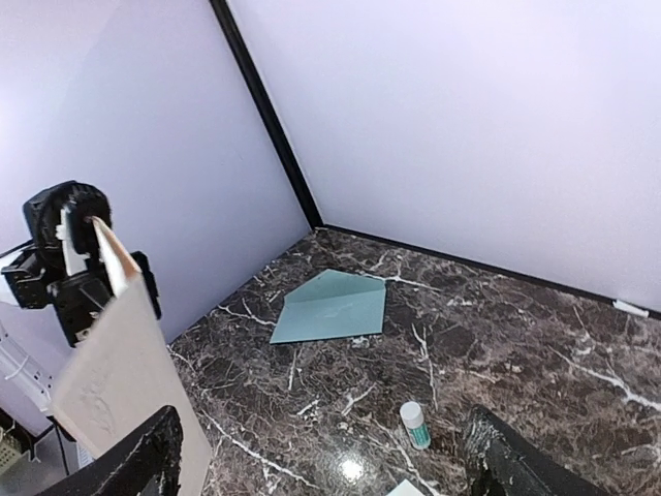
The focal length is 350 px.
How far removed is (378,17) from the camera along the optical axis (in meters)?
0.488

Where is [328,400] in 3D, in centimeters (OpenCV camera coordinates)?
(1.2, 23.0, 50.5)

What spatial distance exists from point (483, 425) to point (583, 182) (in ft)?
1.566

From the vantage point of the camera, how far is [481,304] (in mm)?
543

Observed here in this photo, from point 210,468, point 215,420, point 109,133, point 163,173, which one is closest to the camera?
point 210,468

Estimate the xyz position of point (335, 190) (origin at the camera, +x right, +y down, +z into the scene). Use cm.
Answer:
(3.6, -14.7, 88.8)

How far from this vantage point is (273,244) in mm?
965

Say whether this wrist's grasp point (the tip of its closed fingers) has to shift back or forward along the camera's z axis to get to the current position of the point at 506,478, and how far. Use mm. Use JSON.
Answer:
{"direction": "back", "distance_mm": 28}

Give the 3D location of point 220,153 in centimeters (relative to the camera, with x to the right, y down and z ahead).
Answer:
(-24.5, -23.3, 82.2)

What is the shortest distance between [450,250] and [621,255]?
0.349 meters

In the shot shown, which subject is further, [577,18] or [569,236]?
[569,236]

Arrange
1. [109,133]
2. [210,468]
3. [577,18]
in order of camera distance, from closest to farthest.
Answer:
[577,18]
[210,468]
[109,133]

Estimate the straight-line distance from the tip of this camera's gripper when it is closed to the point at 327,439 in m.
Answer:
0.414

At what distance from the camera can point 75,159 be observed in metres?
0.608

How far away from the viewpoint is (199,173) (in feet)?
2.621

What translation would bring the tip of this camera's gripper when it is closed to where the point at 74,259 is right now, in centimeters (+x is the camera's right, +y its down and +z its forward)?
(-20.8, -4.3, 15.7)

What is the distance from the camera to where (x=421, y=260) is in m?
0.696

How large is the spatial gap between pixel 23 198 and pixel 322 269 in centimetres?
68.5

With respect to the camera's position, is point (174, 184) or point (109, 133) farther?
point (174, 184)

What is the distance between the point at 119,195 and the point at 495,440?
0.798 metres

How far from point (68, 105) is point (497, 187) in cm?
84.2

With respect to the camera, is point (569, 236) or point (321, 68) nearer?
point (569, 236)

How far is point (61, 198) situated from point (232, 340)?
53.2 cm

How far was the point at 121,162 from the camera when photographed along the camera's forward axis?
2.213 feet

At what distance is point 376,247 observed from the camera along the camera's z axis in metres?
0.793

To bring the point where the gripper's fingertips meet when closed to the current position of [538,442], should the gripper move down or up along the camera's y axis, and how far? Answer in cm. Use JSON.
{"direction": "down", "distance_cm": 18.0}

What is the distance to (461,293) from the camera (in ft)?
1.908
